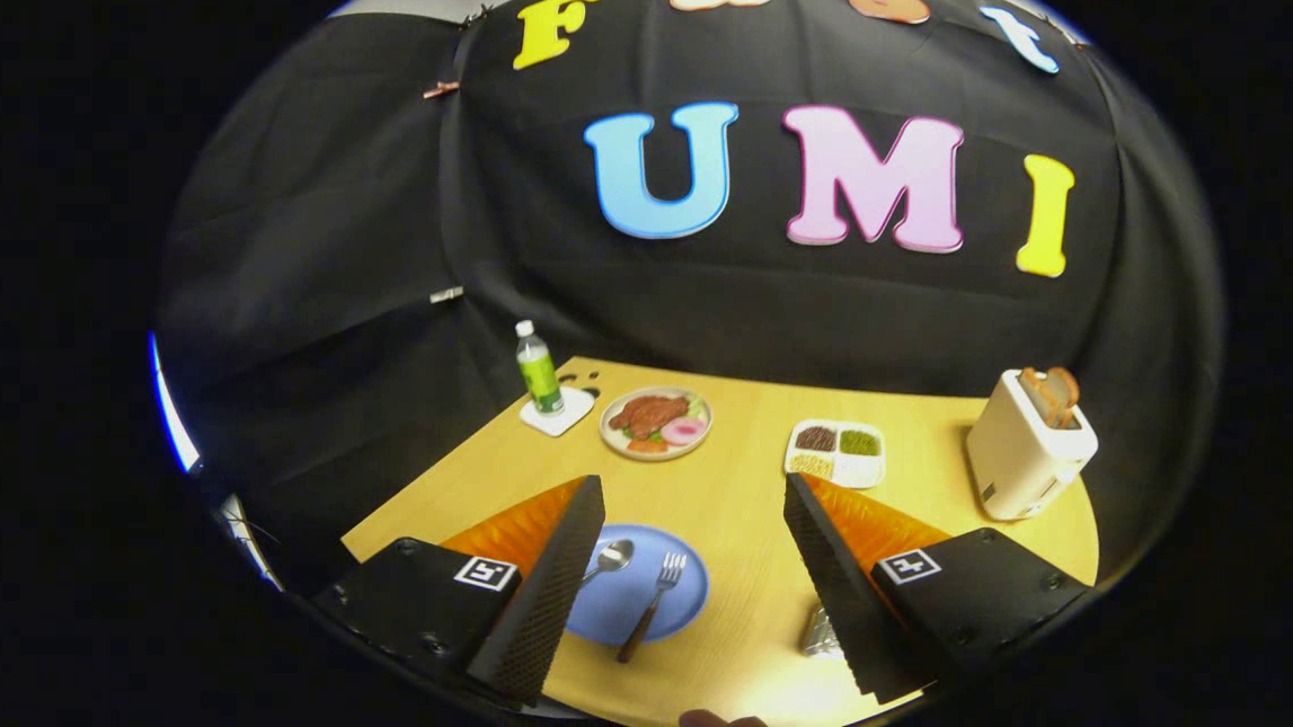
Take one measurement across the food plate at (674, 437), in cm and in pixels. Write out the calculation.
Real size ≈ 20.6 cm
Edges: (600, 423), (711, 423)
Size in the image = 711 - 600 = 111 px
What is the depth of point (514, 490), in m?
0.483
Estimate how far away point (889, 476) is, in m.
0.474
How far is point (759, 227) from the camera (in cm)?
69.5
